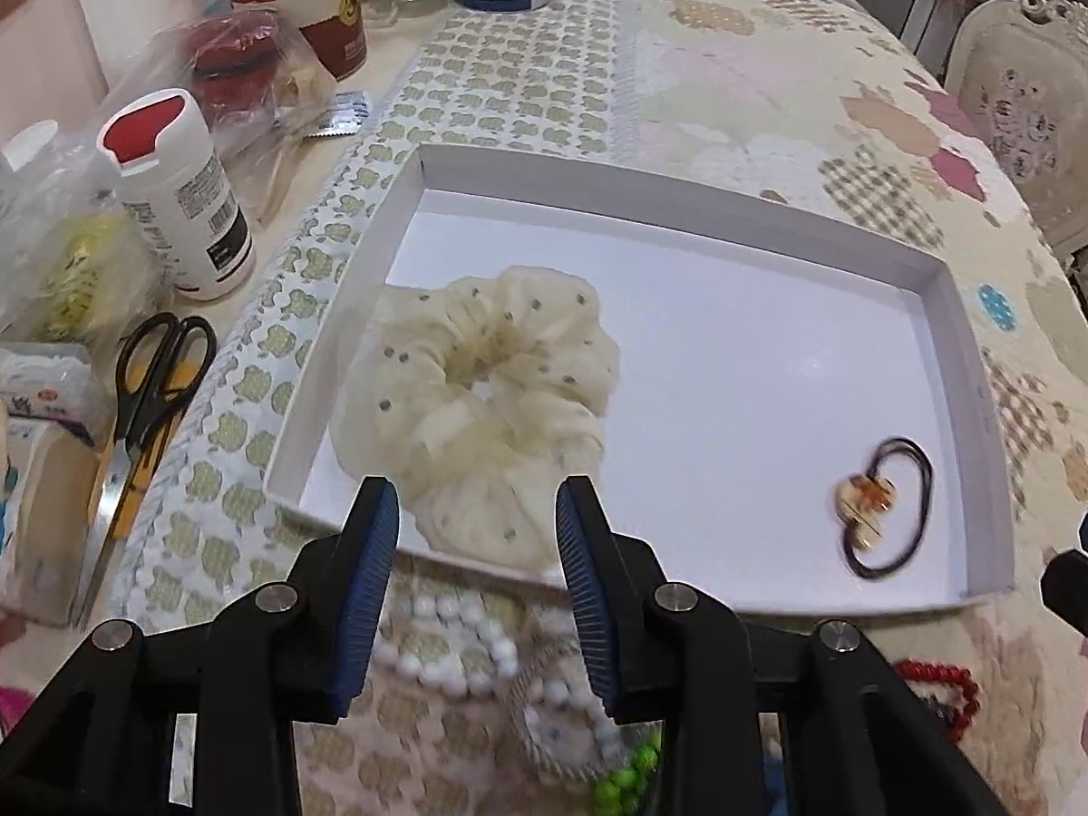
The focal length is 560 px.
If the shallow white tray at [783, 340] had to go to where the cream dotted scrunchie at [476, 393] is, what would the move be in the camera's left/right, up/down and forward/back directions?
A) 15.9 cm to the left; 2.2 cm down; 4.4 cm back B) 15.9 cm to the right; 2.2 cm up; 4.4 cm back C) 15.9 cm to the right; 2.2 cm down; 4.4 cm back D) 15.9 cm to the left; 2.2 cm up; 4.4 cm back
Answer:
A
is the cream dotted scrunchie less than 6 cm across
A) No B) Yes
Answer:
A
